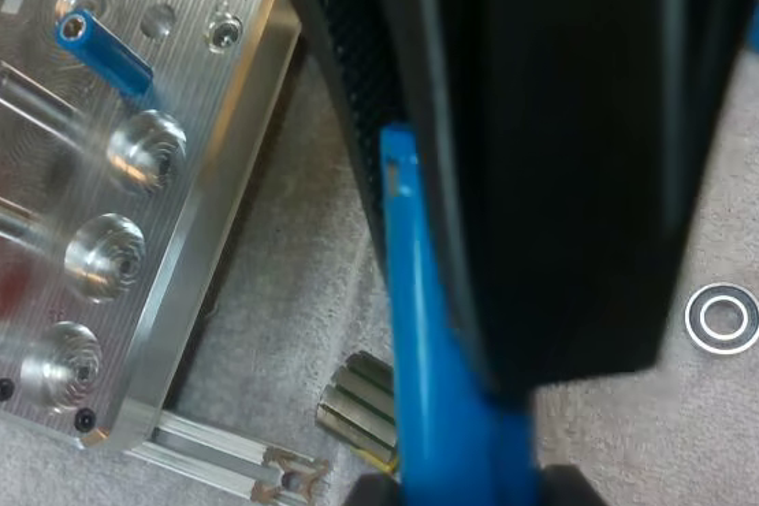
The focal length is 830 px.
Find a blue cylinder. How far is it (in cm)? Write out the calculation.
Position in the image: (82, 36)
Edge pixels: (63, 19), (145, 91)
Apparent size = sqrt((145 - 63)^2 + (91 - 19)^2) = 109 px
Real size: about 4.5 cm
Distance from the camera = focal length * real size / apparent size = 830 * 4.5 / 109 = 34.3 cm
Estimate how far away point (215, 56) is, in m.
0.378
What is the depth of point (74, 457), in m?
0.409
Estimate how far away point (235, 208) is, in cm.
39.6
